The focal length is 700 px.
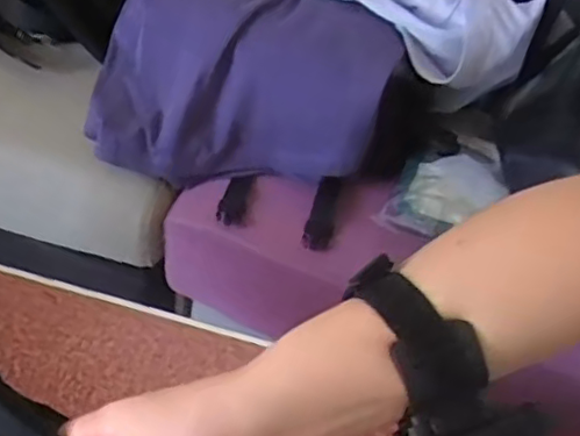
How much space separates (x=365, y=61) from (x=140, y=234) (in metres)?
0.282

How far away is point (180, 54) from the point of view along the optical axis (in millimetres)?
685

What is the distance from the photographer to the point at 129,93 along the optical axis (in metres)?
0.676

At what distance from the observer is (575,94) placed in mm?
600

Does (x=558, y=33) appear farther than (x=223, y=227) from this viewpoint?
Yes

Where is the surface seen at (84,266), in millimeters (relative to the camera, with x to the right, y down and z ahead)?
(-223, 52, 728)

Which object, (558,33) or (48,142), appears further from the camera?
(558,33)

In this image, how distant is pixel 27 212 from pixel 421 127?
42.7 cm

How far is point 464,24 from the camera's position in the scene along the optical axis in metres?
0.692

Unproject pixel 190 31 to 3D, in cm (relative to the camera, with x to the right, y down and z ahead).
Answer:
(-10.1, -18.5, 69.1)

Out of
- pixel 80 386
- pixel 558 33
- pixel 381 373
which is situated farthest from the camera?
pixel 558 33

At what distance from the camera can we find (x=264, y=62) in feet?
2.306

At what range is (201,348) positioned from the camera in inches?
17.04

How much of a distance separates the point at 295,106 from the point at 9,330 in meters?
0.377

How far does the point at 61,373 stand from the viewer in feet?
1.335

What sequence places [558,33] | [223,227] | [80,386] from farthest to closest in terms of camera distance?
[558,33]
[223,227]
[80,386]

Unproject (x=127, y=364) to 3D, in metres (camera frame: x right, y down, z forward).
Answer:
(-0.101, 0.090, 0.419)

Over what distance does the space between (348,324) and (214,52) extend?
450 millimetres

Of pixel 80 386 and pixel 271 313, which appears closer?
pixel 80 386

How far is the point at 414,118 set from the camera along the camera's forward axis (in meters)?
0.751

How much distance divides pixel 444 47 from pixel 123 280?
0.396 m

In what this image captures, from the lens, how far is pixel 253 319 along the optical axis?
695 mm

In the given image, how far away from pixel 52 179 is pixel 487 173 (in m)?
0.428
